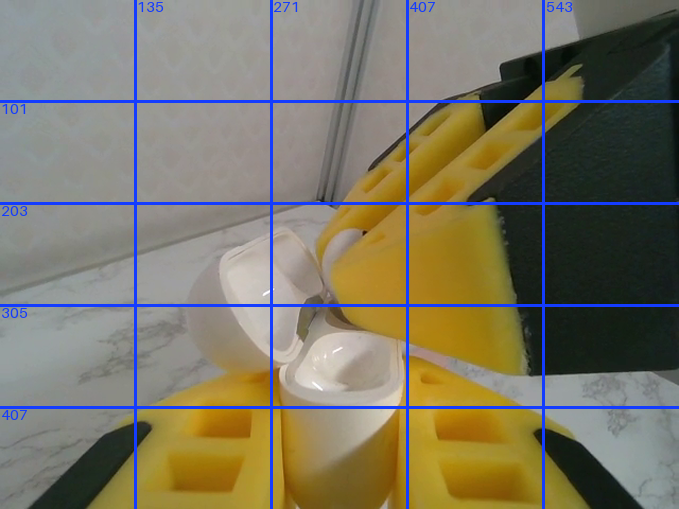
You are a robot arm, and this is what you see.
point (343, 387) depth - 7.4 centimeters.
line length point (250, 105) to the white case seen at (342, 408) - 66.4 centimeters.
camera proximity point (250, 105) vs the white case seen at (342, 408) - The white case seen at (342, 408).
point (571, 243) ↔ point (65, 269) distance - 60.5 centimeters.
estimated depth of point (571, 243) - 6.7 centimeters.
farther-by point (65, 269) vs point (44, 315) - 8.2 centimeters.
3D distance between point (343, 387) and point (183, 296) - 49.1 centimeters.
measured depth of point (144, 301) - 49.9 centimeters.
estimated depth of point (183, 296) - 52.3 centimeters.
